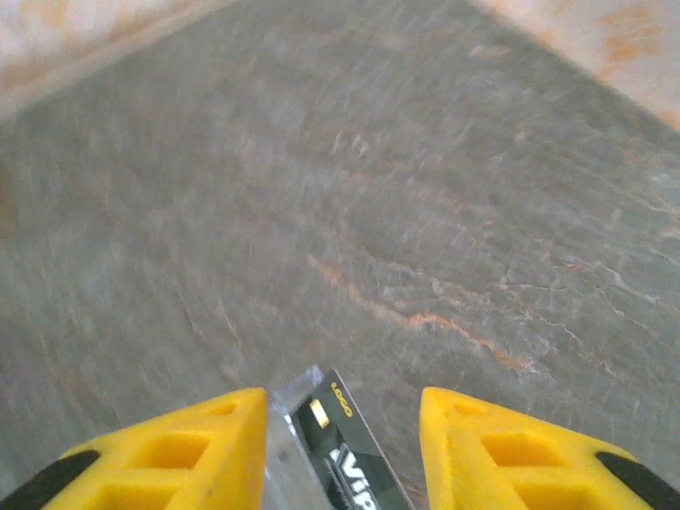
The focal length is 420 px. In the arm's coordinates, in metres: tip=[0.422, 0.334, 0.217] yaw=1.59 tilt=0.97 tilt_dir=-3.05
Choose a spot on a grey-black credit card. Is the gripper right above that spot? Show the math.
Grey-black credit card: at (357, 478)
Where the gripper would land: (369, 440)
Gap right in the image ≈ -0.006 m
Gap up in the image ≈ -0.013 m
Image right, in the arm's axes = (cos(yaw), sin(yaw)) = (cos(1.59), sin(1.59)) = (-0.019, 1.000)
Image up, in the arm's axes = (-sin(yaw), cos(yaw)) = (-1.000, -0.019)
Move = gap right × image right + gap up × image up = -0.006 × (-0.019, 1.000) + (-0.013) × (-1.000, -0.019) = (0.013, -0.006) m
New position = tip + move = (0.422, 0.334) + (0.013, -0.006) = (0.435, 0.328) m
Distance to move = √(0.013² + (-0.006)²) = 0.014 m
Lined up (within 0.02 m)? 0.014 < 0.02, so yes
